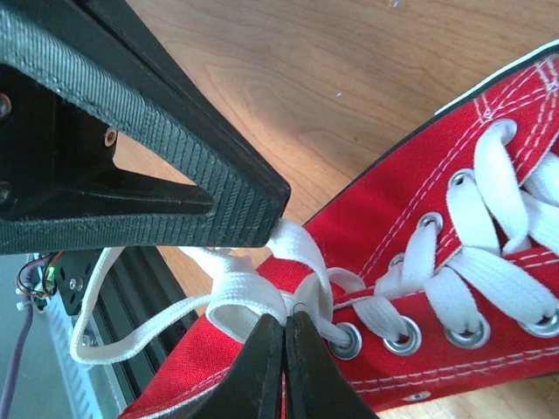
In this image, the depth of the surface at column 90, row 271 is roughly 28.8 centimeters.
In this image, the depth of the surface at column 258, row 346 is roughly 6.9 centimeters.
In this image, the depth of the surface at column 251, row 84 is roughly 21.5 centimeters.
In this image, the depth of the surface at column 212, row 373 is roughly 13.9 centimeters.
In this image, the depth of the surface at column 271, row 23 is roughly 21.4 centimeters.
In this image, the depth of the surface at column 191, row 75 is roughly 25.5 centimeters.
